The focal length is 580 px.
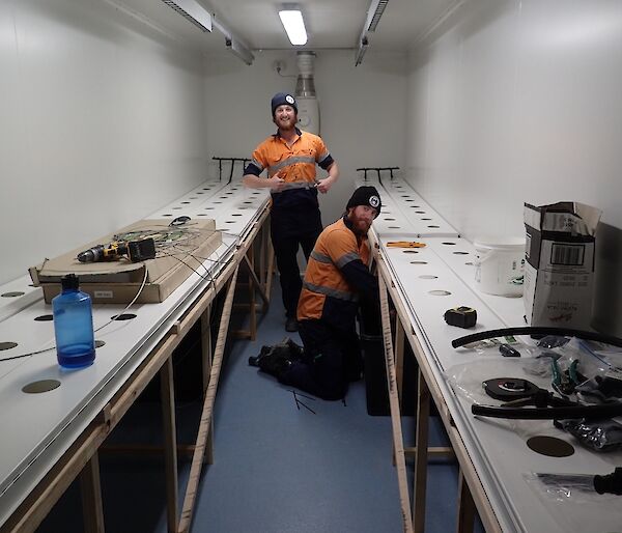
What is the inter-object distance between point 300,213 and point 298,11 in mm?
1275

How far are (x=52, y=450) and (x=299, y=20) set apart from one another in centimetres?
333

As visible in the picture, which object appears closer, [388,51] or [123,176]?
[123,176]

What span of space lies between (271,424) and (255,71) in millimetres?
3719

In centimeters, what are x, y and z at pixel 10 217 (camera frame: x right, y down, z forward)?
(-113, -19, 219)

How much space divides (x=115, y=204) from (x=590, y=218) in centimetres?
249

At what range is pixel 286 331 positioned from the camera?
4.12 meters

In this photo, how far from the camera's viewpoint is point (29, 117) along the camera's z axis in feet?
7.64

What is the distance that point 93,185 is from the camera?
294cm

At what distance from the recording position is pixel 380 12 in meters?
3.04

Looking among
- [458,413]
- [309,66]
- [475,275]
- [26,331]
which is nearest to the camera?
[458,413]

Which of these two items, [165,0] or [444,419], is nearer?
[444,419]

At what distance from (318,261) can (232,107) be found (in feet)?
9.63

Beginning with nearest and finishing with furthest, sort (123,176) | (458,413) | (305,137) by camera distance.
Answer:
(458,413) → (123,176) → (305,137)

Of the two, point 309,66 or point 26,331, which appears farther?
point 309,66

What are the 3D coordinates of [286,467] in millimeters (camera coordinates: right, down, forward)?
(-102, 838, 2438)

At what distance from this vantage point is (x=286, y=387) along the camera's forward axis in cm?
322

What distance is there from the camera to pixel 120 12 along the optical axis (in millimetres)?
3309

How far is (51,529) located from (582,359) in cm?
184

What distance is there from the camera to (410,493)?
7.61 feet

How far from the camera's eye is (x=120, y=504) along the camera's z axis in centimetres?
219

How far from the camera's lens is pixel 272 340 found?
13.0ft

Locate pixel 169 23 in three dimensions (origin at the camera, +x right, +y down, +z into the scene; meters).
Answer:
(-0.95, -1.63, 3.91)
